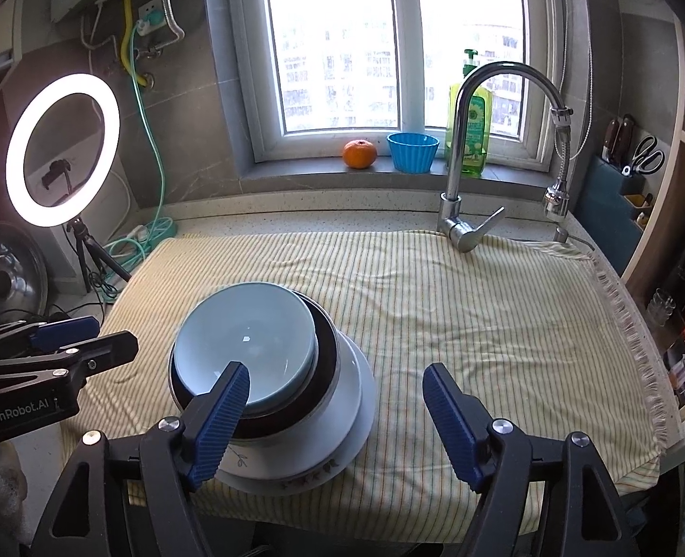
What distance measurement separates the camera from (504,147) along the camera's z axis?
0.634m

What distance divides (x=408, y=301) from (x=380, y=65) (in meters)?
0.556

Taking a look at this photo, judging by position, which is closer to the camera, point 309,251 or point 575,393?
point 575,393

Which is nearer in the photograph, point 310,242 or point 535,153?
point 310,242

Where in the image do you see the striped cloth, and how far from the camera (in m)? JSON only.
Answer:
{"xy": [474, 301], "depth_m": 0.377}

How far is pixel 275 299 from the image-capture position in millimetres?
232

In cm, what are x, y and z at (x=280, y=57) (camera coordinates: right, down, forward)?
(-14.5, -53.7, 54.7)

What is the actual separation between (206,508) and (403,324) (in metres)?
0.336

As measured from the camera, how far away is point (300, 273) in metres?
0.434

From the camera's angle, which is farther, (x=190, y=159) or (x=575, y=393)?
(x=190, y=159)

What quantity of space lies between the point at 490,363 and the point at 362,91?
2.091ft

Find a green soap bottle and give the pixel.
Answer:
[473, 122]

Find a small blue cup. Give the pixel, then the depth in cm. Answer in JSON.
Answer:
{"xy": [412, 151], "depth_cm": 53.8}

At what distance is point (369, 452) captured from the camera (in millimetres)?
245

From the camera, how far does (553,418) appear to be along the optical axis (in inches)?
9.40

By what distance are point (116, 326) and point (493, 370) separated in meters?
0.558

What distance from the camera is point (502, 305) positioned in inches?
14.48

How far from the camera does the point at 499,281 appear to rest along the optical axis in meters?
0.399

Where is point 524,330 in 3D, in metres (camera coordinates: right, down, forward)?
(0.243, 0.067, 0.332)

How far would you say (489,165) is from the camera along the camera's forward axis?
24.75 inches

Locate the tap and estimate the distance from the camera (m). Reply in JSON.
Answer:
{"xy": [455, 157], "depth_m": 0.402}
